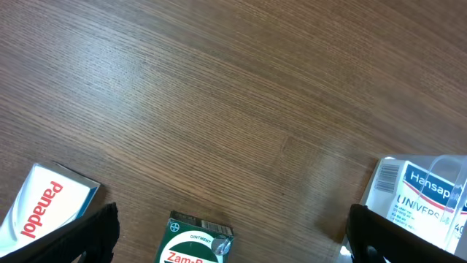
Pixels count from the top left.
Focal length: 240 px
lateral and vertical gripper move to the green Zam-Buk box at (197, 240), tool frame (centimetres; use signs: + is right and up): (-3.2, -10.6)
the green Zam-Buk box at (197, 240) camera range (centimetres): 20.9
